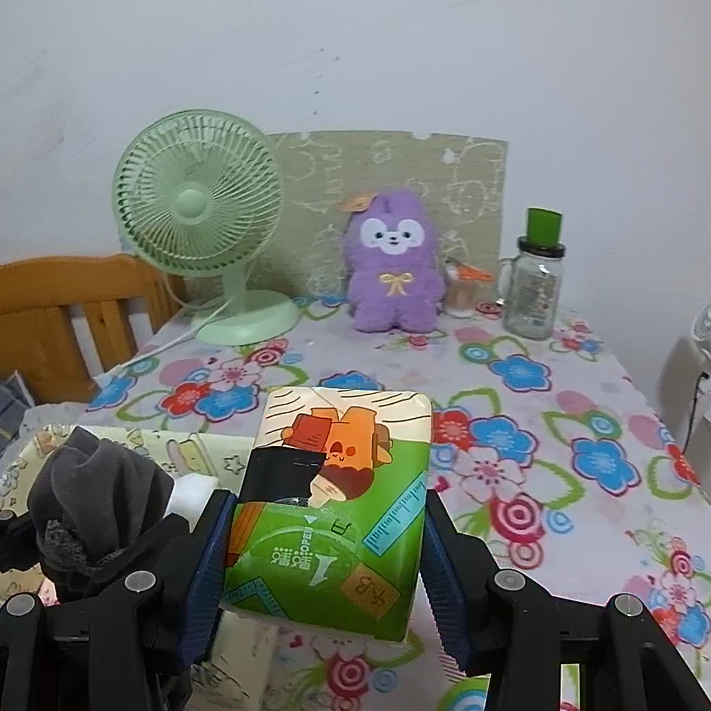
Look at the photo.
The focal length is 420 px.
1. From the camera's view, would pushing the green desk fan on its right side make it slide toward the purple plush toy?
No.
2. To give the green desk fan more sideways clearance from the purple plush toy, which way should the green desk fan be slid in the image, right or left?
Left.
